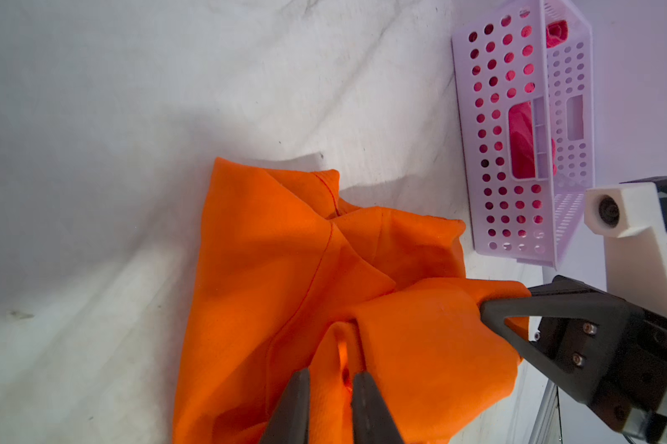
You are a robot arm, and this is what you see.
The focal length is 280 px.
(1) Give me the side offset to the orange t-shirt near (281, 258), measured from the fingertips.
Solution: Just about 0.028 m to the left.
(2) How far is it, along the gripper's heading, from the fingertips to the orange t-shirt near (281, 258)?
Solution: Something like 0.062 m.
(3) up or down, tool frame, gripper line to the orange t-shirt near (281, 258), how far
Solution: 0.008 m up.
